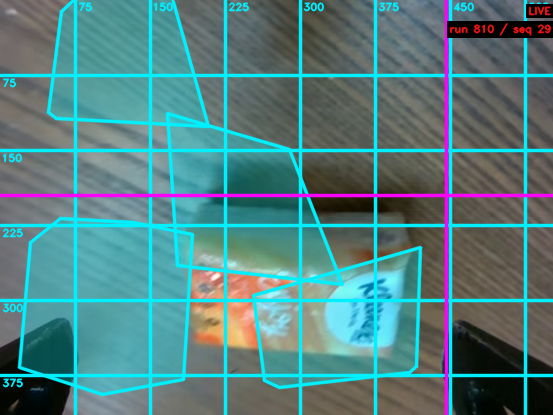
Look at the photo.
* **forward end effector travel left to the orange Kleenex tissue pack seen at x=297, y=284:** 1.1 inches
